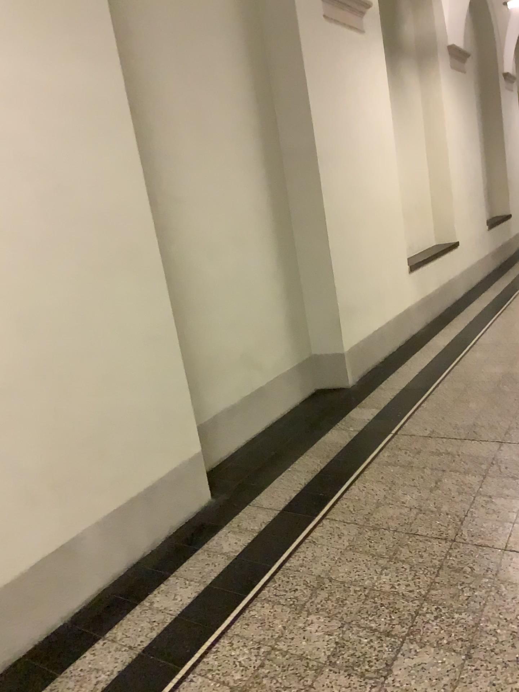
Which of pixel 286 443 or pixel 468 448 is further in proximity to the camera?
pixel 286 443

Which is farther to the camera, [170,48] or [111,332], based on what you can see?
[170,48]

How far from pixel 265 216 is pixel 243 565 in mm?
2509

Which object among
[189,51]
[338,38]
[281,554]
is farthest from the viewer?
[338,38]

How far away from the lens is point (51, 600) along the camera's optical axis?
229 cm

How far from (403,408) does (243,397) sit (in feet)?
3.63

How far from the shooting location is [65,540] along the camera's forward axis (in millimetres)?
2340

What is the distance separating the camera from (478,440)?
10.6ft

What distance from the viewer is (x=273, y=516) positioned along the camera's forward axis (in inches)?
112

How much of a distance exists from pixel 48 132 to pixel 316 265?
2499 mm

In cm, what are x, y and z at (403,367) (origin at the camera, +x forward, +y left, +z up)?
(484, -122, -25)

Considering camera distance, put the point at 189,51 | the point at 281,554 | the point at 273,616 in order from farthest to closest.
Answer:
1. the point at 189,51
2. the point at 281,554
3. the point at 273,616

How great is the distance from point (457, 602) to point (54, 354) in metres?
1.78

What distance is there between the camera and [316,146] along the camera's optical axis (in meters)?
4.24

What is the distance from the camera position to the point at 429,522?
2.56 metres

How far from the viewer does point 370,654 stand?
1.88m

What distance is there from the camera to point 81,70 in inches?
96.7

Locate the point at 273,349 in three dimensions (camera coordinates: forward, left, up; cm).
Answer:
(421, -11, -8)

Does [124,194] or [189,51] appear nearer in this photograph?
[124,194]

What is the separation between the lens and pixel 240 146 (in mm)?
3918

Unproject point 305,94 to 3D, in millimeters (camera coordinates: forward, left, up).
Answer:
(4156, -341, 1762)

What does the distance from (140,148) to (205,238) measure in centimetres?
68

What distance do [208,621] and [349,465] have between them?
1363 millimetres
